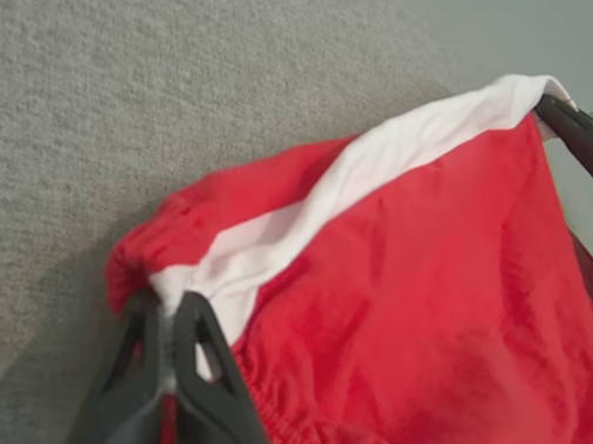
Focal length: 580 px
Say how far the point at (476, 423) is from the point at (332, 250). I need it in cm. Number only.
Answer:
7.6
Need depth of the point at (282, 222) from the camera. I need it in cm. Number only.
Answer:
15.7
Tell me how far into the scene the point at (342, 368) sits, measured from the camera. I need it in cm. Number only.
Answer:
16.6
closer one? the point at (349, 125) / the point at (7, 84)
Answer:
point at (7, 84)
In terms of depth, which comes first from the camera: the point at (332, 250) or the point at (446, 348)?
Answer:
point at (332, 250)
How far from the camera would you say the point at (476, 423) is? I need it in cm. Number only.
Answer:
19.7
